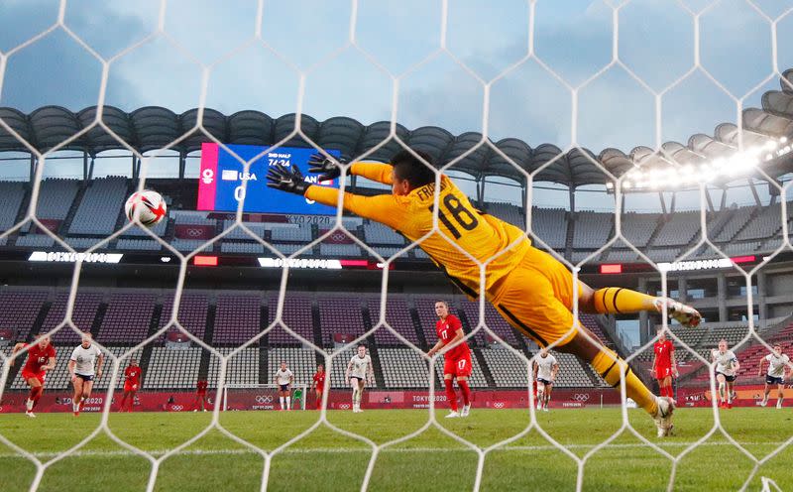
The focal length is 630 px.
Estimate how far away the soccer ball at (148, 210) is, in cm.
487.5
